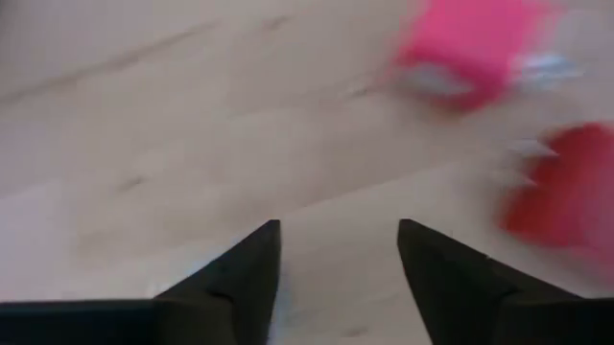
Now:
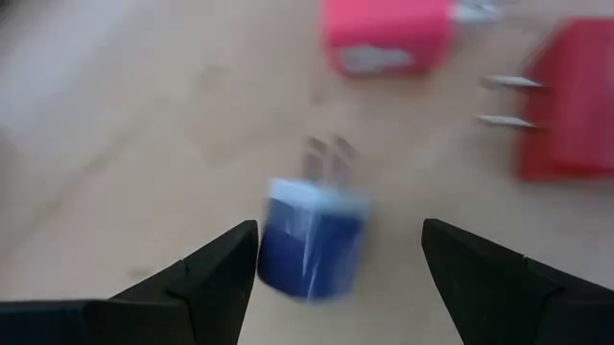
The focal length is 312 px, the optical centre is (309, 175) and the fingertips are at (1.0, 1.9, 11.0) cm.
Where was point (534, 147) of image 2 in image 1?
[531, 204]
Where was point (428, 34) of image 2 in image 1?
[490, 82]
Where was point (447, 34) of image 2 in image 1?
[507, 89]
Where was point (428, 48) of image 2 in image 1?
[485, 93]
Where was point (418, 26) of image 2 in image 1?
[488, 72]
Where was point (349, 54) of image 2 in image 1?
[419, 70]
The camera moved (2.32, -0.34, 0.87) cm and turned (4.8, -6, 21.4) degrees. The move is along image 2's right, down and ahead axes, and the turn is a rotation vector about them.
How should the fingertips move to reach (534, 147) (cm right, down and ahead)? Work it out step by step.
Match in image 1: (531, 204)
Lens distortion: small
With the camera's turn undone = (531, 204) rotated by (-4.8, 6, -21.4) degrees = (583, 137)
Disparity in x = 583 - 534 = 49 px
Pixels from centre = 583 - 309 = 274 px
Depth = (focal length * move right - pixels from centre * move ahead) / disparity = (312 * 2.32 - 274 * 0.87) / 49 = (723.84 - 238.38) / 49 = 485.46 / 49 = 9.9 cm
Right of the camera = (x - centre x) * depth / focal length = (534 - 309) * 9.9 / 312 = 7.1 cm
Down from the camera = (y - centre y) * depth / focal length = (147 - 175) * 9.9 / 312 = -0.9 cm
From the fingertips = (right, down, depth) - fingertips = (7.1, -0.9, 9.9) - (1.0, 1.9, 11.0) = (6.1, -2.8, -1.1) cm
Is that point where the fingertips would close? no
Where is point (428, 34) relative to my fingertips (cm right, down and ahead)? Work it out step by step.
Match in image 1: (490, 82)
Lens distortion: small
With the camera's turn undone = (490, 82) rotated by (-4.8, 6, -21.4) degrees = (485, 38)
Disparity in x = 485 - 428 = 57 px
Pixels from centre = 485 - 309 = 176 px
Depth = (focal length * move right - pixels from centre * move ahead) / disparity = (312 * 2.32 - 176 * 0.87) / 57 = (723.84 - 153.12) / 57 = 570.72 / 57 = 10.0 cm
Right of the camera = (x - centre x) * depth / focal length = (428 - 309) * 10.0 / 312 = 3.8 cm
Down from the camera = (y - centre y) * depth / focal length = (34 - 175) * 10.0 / 312 = -4.5 cm
From the fingertips = (right, down, depth) - fingertips = (3.8, -4.5, 10.0) - (1.0, 1.9, 11.0) = (2.8, -6.4, -1.0) cm
Is that point where the fingertips would close? no
